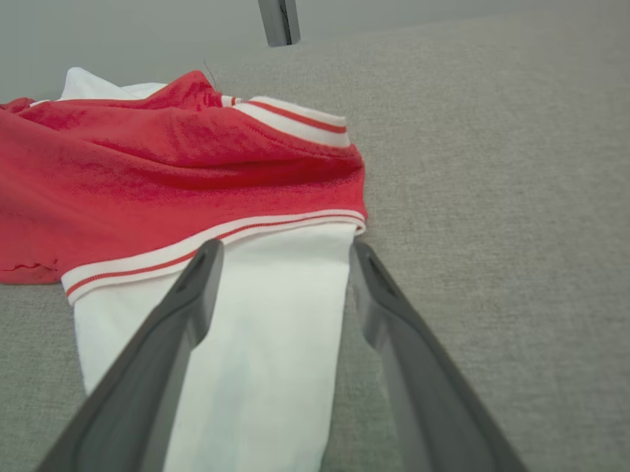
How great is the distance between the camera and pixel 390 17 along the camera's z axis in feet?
1.81

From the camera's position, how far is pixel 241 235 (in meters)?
0.16

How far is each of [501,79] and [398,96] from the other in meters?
0.07

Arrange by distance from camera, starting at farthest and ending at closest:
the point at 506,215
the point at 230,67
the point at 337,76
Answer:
the point at 230,67, the point at 337,76, the point at 506,215

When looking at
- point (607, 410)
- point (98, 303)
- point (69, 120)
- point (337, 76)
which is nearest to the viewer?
point (607, 410)

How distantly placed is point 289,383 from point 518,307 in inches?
3.93

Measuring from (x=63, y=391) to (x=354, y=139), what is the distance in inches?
8.20

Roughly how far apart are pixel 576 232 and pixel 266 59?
0.29 m

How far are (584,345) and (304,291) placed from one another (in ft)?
0.37

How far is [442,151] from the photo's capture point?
194mm

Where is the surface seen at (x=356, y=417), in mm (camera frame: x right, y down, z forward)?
(15, 69, 123)

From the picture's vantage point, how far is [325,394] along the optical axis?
125 mm

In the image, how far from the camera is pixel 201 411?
125 mm

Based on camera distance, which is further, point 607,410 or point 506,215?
point 506,215

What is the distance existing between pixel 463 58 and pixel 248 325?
10.27 inches

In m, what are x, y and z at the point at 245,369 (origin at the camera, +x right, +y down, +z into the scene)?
(-0.029, 0.056, 0.132)

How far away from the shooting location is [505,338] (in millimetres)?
133

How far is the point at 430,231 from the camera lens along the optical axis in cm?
16.3

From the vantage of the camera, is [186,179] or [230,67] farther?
[230,67]

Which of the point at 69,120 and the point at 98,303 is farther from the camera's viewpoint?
the point at 69,120

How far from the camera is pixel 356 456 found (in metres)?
0.12

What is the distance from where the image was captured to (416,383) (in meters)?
0.07

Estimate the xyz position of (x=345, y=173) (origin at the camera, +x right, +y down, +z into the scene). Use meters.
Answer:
(0.017, -0.035, 0.180)
